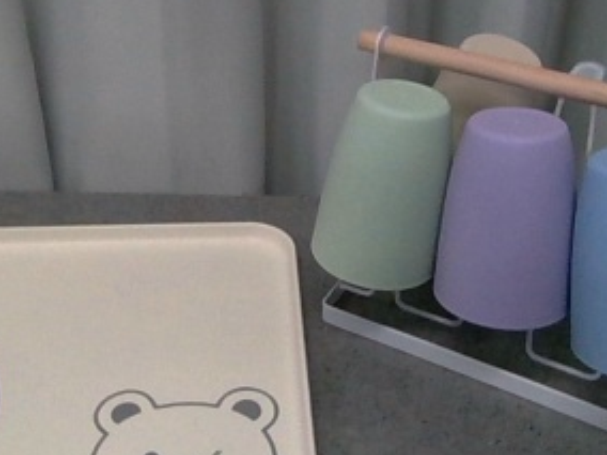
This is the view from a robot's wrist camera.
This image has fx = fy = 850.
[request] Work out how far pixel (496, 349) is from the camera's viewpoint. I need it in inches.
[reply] about 21.1 in
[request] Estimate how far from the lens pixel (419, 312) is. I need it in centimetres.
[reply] about 56.0 cm
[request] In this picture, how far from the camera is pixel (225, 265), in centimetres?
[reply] about 62.2 cm
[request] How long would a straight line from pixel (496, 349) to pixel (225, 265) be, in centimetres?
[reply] about 20.1 cm
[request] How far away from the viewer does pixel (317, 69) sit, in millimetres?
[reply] about 655 mm
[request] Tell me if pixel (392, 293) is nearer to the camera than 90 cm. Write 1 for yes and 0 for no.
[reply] 1
